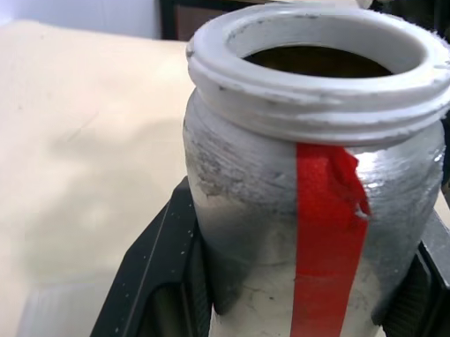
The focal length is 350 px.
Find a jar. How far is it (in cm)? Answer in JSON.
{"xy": [312, 243], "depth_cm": 5.4}
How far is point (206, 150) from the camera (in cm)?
5.6
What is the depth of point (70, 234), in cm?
25.3
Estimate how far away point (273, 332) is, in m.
0.066
